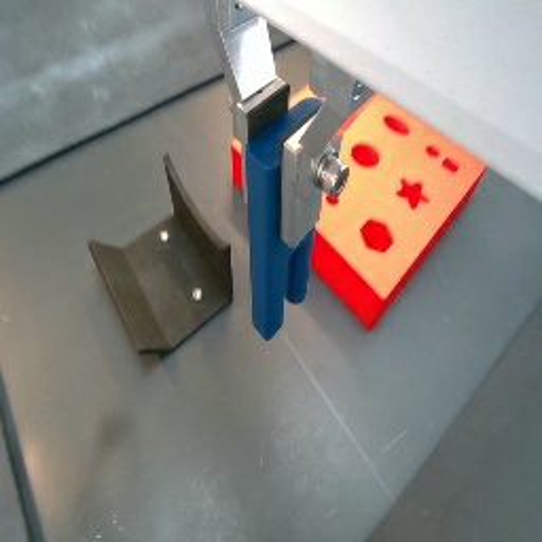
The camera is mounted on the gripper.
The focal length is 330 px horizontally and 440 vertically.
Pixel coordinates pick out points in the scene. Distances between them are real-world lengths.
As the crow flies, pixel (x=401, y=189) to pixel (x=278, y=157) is 297 mm.
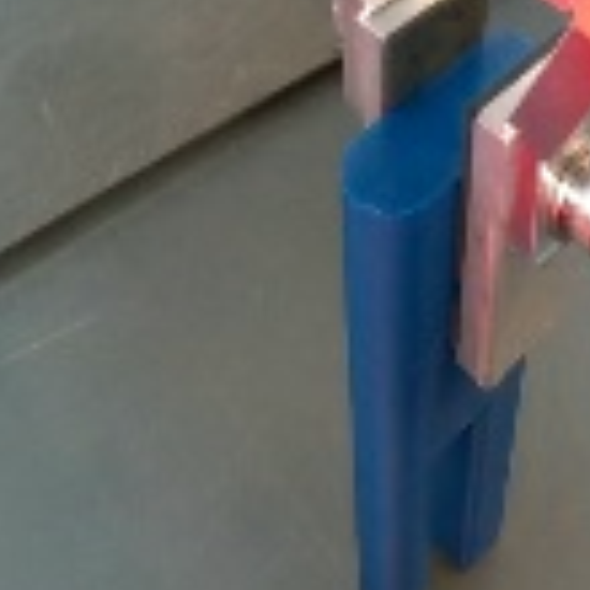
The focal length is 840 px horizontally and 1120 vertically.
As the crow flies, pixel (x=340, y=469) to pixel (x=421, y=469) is 64 mm.
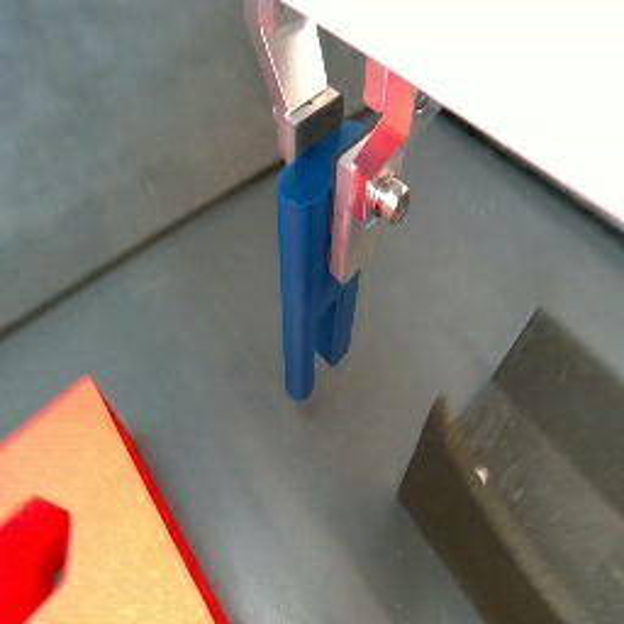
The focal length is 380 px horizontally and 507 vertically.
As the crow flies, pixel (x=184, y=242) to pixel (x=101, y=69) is 102 mm.
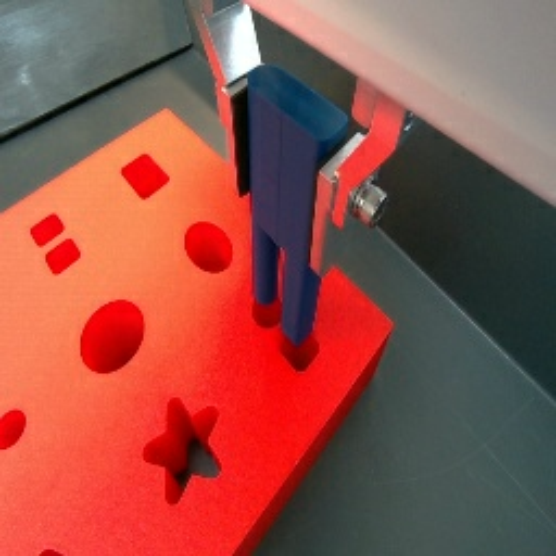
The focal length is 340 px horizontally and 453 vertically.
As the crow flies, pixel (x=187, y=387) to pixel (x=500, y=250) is 209 mm.
